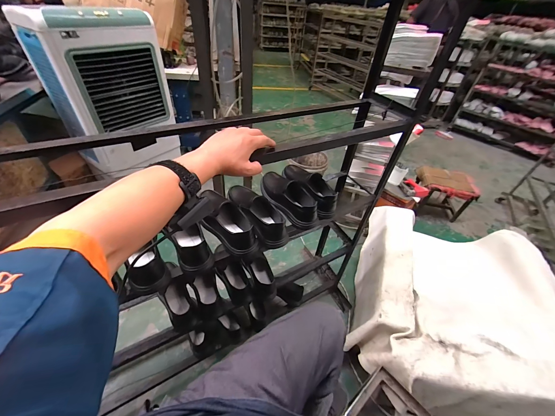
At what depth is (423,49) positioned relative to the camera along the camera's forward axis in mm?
1052

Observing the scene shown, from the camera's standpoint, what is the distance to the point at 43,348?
134 millimetres

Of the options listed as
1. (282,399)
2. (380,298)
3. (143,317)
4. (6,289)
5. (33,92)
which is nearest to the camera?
(6,289)

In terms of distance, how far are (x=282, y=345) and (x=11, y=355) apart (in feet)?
1.32

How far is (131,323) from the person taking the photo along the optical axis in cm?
115.1

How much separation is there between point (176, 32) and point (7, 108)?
3.832 ft

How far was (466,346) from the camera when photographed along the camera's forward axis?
89.5 centimetres

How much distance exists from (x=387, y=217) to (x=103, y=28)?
74.13 inches

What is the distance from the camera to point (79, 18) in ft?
3.90

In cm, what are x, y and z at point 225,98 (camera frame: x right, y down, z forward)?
(-40.5, -85.2, 186.0)

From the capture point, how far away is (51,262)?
0.570ft

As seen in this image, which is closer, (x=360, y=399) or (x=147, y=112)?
(x=360, y=399)

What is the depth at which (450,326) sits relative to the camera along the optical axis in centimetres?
101.9

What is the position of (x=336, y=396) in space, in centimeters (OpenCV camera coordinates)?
(17.7, 56.7, 71.7)

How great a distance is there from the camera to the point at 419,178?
182.0cm

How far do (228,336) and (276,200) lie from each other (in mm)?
643

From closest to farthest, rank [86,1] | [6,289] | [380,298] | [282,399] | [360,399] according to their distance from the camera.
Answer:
[6,289] < [282,399] < [360,399] < [380,298] < [86,1]

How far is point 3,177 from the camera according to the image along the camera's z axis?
1315 millimetres

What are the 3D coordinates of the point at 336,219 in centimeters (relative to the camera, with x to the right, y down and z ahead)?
(44.1, 8.6, 179.2)

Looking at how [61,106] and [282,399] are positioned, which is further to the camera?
[61,106]

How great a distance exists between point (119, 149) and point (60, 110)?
1.223 feet

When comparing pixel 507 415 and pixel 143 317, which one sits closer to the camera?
pixel 507 415

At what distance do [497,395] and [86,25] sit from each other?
2348 millimetres
